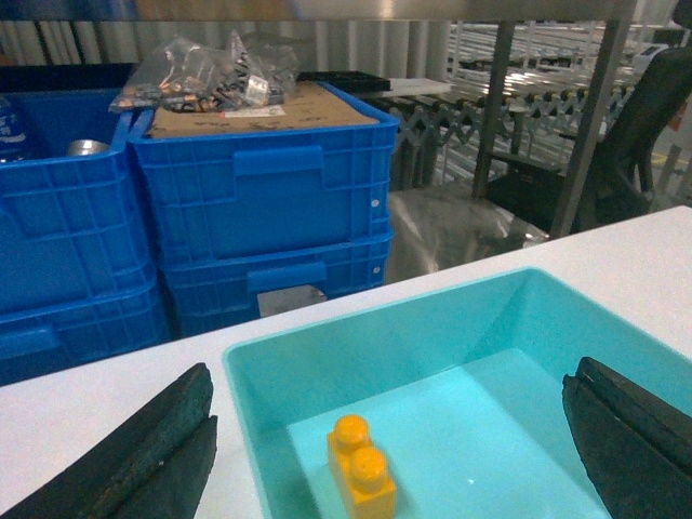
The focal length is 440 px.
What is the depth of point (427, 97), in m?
1.69
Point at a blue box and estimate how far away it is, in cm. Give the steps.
Pixel: (239, 195)
Edge pixels: (149, 190), (391, 156)
Apparent span = √((391 − 149)² + (190 − 156)²) = 244 px
Actual span ≈ 29.7 cm
Distance = focal length × actual span ÷ apparent span = 440 × 29.7 ÷ 244 = 53.6 cm
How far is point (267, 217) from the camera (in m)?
0.55
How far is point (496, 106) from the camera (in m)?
1.41
